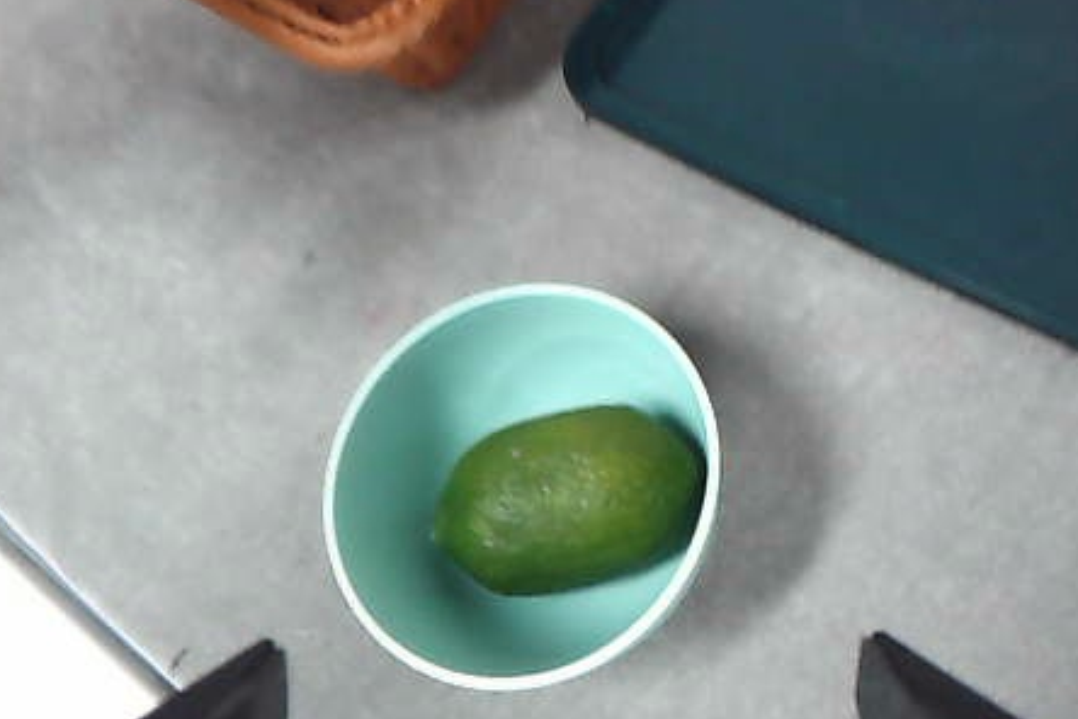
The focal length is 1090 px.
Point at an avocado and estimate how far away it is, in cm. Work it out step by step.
Pixel: (569, 499)
Endpoints: (432, 523), (705, 477)
Span in pixels = sqrt((705 - 432)^2 + (523 - 477)^2) = 277 px
True span: about 8.3 cm
Distance = focal length * true span / span in pixels = 1090 * 8.3 / 277 = 32.7 cm
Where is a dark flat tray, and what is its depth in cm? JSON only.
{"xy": [991, 74], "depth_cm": 36.5}
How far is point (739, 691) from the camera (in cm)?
32.6
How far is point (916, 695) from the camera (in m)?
0.104
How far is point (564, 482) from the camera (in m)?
0.310
